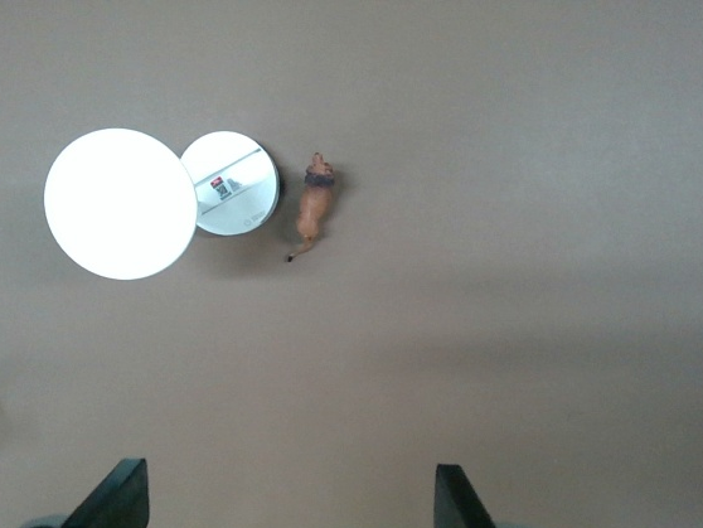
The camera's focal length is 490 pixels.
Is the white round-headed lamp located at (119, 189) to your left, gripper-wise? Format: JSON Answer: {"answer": true}
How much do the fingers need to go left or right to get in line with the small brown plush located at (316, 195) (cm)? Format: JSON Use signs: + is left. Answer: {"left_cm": -0.3}
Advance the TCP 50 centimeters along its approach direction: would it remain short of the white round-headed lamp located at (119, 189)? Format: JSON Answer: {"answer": false}
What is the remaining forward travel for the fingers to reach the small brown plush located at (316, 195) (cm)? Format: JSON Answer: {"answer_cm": 39.1}
